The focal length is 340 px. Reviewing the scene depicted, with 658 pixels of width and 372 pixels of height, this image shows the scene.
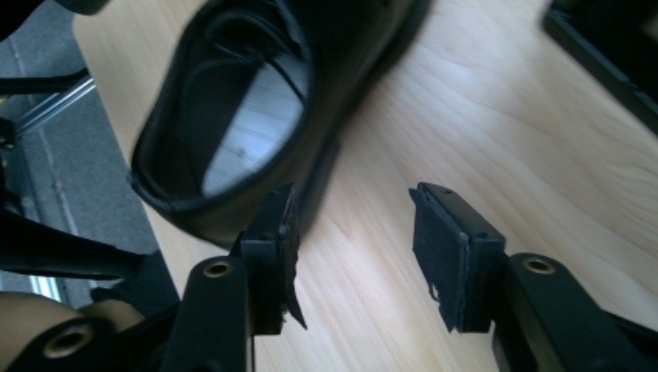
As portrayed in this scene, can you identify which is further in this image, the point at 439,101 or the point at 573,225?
the point at 439,101

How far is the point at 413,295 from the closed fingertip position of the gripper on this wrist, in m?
0.111

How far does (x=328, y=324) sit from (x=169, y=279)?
0.688 feet

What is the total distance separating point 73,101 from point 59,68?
0.468ft

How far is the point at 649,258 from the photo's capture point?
17.2 centimetres

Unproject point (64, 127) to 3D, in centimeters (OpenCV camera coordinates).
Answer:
(-90.9, -19.9, 115.2)

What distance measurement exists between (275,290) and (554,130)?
0.194 meters

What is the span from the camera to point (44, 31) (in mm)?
1248

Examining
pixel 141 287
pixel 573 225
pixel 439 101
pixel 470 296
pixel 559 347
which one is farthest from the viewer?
pixel 141 287

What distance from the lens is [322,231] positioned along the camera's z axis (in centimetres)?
22.0

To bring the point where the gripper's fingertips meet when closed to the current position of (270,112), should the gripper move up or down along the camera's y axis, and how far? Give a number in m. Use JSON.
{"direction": "up", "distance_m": 0.059}

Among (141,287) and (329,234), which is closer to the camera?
(329,234)

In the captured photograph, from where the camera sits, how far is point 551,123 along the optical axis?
0.195 metres

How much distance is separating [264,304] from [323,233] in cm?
14.6

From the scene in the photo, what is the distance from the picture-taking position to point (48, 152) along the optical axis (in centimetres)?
115.3

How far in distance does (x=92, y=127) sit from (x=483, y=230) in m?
1.349

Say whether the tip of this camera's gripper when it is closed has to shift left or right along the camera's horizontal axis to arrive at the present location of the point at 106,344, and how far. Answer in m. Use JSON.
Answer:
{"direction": "left", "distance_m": 0.045}

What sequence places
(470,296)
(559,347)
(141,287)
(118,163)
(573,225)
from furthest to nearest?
1. (118,163)
2. (141,287)
3. (573,225)
4. (470,296)
5. (559,347)

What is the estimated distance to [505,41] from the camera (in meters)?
0.212

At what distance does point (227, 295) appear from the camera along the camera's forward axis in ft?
0.201

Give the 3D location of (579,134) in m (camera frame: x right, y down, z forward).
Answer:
(0.143, -0.029, 0.190)

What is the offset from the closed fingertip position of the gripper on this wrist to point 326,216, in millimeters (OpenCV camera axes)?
(-10, 13, 109)

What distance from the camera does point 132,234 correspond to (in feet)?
3.262

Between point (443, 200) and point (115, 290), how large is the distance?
39.3 cm

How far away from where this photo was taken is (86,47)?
0.311 meters

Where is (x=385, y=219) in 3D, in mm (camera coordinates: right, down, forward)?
(36, 21, 211)
